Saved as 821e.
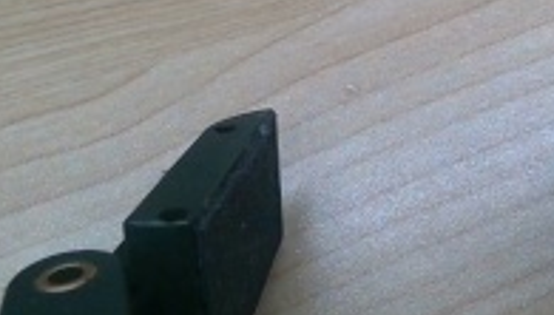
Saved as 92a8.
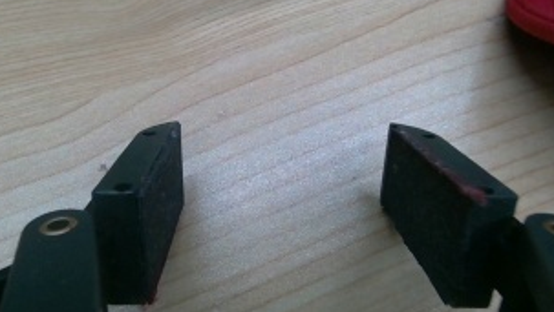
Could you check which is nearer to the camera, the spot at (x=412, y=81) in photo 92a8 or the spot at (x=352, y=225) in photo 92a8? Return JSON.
{"value": "spot at (x=352, y=225) in photo 92a8"}
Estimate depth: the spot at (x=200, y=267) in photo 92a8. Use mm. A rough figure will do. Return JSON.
{"value_mm": 100}
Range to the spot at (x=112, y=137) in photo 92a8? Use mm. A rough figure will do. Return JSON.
{"value_mm": 114}
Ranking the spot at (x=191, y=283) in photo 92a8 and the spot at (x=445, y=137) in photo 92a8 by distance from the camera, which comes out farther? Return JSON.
{"value": "spot at (x=445, y=137) in photo 92a8"}
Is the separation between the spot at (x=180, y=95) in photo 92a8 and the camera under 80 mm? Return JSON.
{"value": false}
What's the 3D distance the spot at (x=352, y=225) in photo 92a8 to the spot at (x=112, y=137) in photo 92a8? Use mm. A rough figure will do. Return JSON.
{"value_mm": 73}
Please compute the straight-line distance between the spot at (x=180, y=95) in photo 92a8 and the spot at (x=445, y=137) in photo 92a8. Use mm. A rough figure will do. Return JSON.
{"value_mm": 82}
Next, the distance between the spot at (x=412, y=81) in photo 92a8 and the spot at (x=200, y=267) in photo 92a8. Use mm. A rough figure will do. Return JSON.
{"value_mm": 88}
